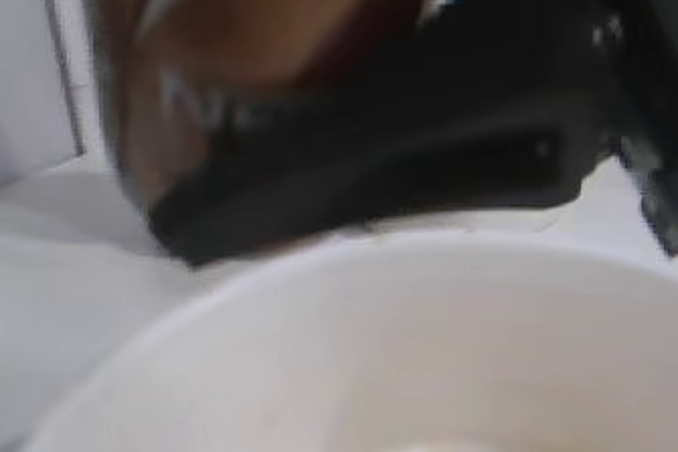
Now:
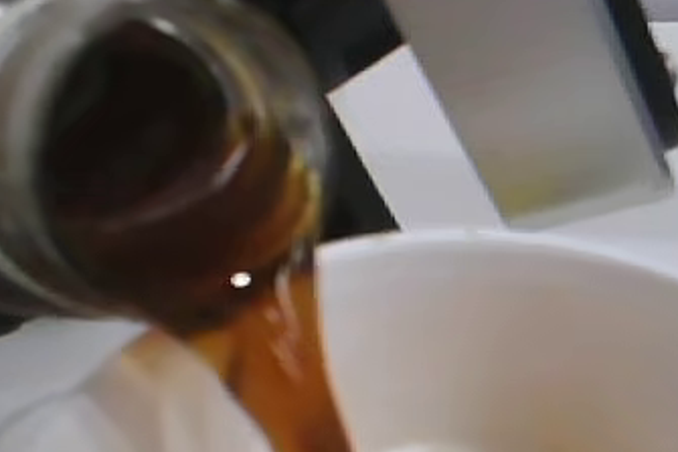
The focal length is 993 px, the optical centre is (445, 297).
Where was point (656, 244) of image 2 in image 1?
out of view
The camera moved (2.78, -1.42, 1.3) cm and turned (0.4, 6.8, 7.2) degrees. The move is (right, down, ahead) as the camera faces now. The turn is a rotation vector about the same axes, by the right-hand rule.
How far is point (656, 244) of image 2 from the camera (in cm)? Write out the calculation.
In image 1: out of view, so can't triangulate
Depth ≈ 36.9 cm
